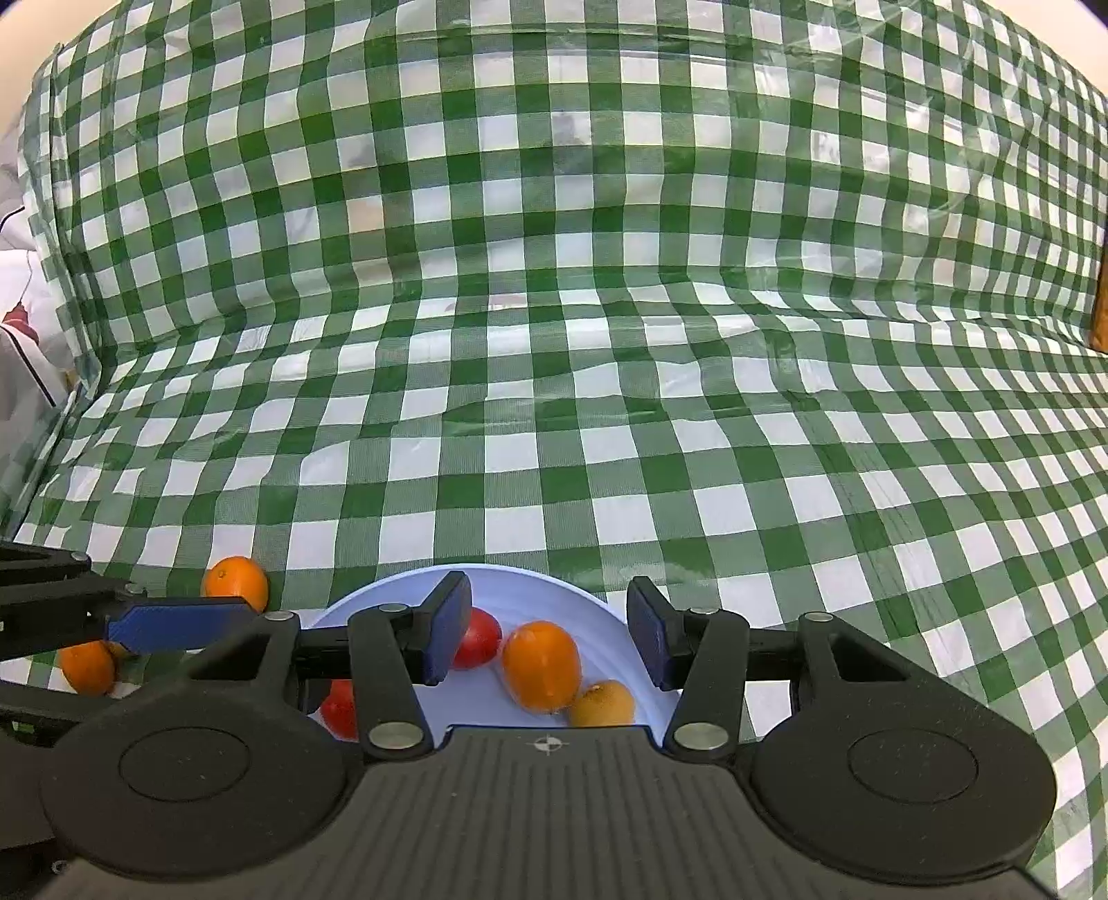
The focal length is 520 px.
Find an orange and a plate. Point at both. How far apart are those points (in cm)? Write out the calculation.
Orange: pixel (540, 660), depth ~ 20.9 cm
Plate: pixel (513, 595), depth ~ 24.5 cm
Offset across the image ~ 2.4 cm
Depth offset = 24.5 - 20.9 = 3.6 cm
Straight-line distance = sqrt(offset across the image**2 + depth offset**2) = sqrt(2.4**2 + 3.6**2) = 4.3 cm
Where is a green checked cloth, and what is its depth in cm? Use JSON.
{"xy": [721, 301], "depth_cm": 43.6}
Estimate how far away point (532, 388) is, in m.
0.368
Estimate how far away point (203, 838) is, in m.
0.032
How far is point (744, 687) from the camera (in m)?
0.069
